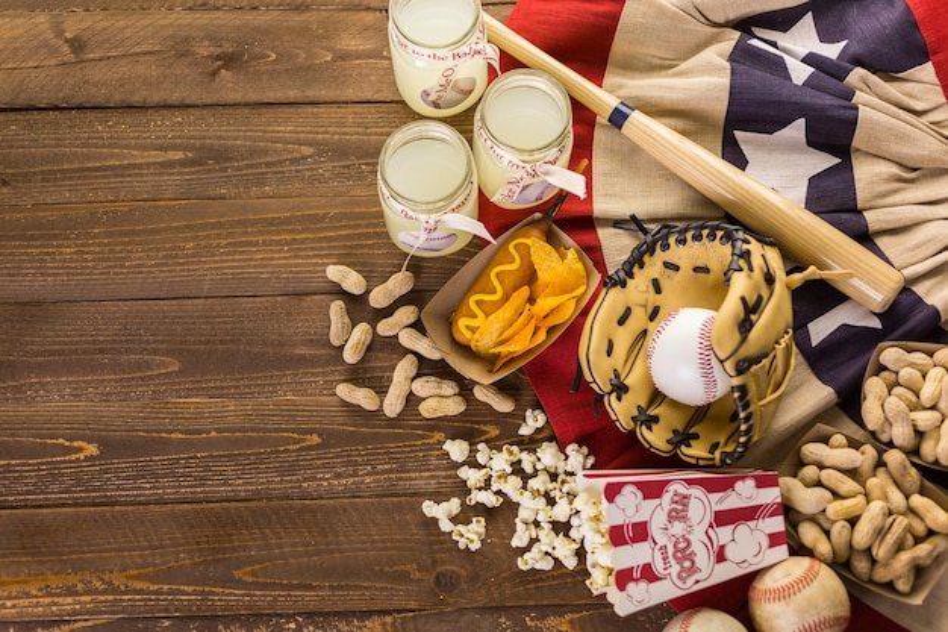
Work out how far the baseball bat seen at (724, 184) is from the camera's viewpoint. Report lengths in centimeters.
113.3 centimeters or so.
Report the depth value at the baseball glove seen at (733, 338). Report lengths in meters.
Depth: 0.998 meters.
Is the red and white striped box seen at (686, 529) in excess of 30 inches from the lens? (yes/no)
Yes.
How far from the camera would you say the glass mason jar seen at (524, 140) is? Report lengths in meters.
The camera is 1.132 meters from the glass mason jar seen at (524, 140).
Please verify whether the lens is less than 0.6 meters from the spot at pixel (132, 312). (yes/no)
No.
